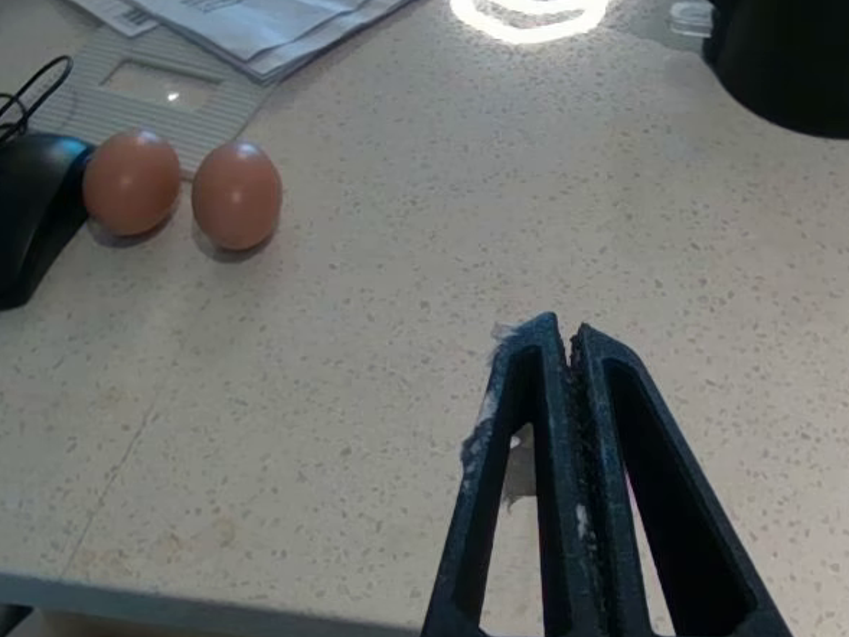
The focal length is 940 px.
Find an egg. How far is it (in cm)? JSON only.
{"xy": [238, 179], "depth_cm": 45.5}
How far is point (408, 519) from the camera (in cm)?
38.9
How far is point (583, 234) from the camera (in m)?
0.48
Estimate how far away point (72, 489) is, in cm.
40.2
